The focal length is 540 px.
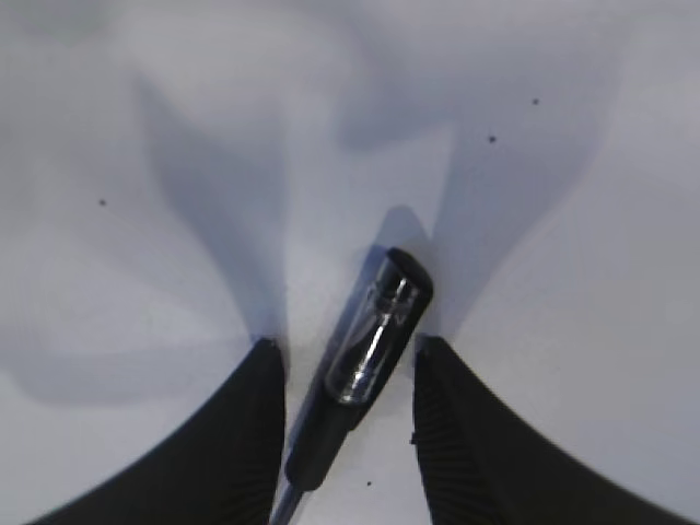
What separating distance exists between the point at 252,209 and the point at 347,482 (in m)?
0.086

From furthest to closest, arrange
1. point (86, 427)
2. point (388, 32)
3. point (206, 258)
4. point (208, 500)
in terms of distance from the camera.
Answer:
point (86, 427) → point (206, 258) → point (388, 32) → point (208, 500)

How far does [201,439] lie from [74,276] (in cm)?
5.0

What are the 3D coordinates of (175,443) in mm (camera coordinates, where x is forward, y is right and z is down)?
(77, -25, 29)

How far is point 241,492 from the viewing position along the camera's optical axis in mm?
75

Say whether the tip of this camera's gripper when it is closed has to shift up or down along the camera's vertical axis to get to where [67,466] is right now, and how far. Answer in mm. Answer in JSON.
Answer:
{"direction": "down", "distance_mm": 32}

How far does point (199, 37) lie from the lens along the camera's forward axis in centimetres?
8.6

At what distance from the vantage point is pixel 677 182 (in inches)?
4.03

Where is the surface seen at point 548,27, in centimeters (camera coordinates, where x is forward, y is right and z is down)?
(8.7, 3.2, -3.4)

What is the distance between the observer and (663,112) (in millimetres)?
95

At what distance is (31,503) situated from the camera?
14.6 cm

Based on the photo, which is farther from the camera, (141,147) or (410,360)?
(410,360)

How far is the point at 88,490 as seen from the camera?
0.472 feet

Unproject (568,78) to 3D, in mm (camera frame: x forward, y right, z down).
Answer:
(91, 36, -28)

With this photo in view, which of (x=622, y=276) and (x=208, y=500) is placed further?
(x=622, y=276)

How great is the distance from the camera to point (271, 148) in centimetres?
9.6

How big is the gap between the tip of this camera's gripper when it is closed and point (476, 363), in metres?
0.030

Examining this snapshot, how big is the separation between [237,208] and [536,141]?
2.21 inches

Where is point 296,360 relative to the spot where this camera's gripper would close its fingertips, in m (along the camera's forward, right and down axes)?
(0.001, -0.011, 0.002)

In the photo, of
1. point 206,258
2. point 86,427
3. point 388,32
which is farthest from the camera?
point 86,427

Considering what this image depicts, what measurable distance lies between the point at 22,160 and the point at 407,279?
0.072m

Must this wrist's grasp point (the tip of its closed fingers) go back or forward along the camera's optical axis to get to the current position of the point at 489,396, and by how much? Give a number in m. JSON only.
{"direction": "back", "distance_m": 0.031}

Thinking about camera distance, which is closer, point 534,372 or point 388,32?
point 388,32

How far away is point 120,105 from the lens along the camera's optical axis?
3.58 inches

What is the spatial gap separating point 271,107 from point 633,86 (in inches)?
2.44

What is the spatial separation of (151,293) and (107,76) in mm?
44

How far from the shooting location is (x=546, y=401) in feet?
0.434
